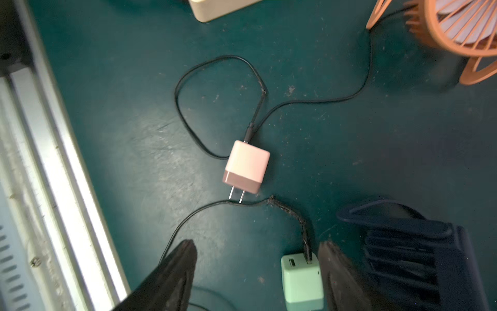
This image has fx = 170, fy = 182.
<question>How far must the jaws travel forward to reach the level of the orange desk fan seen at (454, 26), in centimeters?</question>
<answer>Still 14.0 centimeters.</answer>
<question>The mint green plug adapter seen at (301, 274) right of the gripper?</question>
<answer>Yes</answer>
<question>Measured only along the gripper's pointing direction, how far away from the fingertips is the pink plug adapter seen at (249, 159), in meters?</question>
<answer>0.102 meters ahead.</answer>
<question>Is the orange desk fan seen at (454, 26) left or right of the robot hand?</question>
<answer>Right!</answer>
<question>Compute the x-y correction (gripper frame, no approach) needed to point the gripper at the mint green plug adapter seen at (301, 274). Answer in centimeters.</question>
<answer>Move 4.9 centimeters right and 10.1 centimeters down.</answer>
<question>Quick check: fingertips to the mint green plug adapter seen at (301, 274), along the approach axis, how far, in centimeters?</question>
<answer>Around 4.8 centimeters to go.</answer>
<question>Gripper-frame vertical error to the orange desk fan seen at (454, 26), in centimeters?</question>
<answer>It's 11.4 centimeters up in the gripper's frame.</answer>
